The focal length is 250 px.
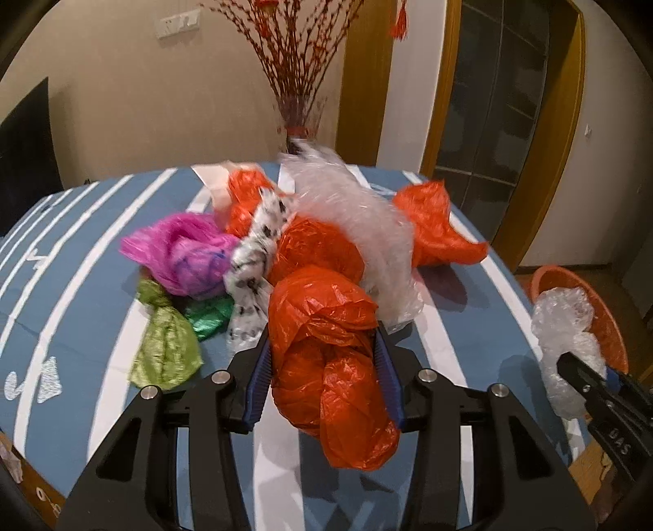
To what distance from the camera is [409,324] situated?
0.680 ft

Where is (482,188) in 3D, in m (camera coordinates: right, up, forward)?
(1.013, 0.497, 1.353)

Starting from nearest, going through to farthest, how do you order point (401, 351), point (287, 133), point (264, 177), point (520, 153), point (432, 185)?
1. point (401, 351)
2. point (264, 177)
3. point (432, 185)
4. point (287, 133)
5. point (520, 153)

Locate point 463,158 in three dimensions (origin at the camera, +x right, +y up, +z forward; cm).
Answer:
(80.4, 62.3, 121.6)

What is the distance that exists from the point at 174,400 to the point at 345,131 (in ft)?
3.047

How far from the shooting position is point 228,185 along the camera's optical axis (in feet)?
0.762

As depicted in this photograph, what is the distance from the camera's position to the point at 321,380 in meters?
0.098

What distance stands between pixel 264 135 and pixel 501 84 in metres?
1.346

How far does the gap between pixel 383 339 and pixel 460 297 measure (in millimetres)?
181

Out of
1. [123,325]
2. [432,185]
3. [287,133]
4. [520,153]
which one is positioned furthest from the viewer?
[520,153]

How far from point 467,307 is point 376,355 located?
0.175 meters

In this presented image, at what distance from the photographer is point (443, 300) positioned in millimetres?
233

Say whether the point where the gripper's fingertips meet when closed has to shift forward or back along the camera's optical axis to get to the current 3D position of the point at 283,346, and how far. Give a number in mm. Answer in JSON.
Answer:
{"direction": "back", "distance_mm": 32}

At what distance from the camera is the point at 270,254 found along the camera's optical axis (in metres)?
0.172

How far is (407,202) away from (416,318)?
0.401 ft

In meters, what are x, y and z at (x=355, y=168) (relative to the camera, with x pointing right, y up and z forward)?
(0.061, 0.201, 0.494)

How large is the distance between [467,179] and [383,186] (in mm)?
1224

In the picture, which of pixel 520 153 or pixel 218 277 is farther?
pixel 520 153

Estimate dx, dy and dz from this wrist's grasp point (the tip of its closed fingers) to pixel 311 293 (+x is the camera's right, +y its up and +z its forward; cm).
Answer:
(-0.6, 2.3, -2.3)

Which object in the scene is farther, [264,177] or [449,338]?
[264,177]

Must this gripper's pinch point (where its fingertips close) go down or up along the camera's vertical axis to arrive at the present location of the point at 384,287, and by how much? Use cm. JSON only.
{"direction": "up", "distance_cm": 2.1}

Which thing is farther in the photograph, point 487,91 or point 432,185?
point 487,91

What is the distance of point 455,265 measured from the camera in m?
0.279

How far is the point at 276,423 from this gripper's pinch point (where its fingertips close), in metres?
0.073

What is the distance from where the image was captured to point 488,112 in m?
1.011

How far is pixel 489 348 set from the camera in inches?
7.42

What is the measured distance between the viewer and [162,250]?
0.163m
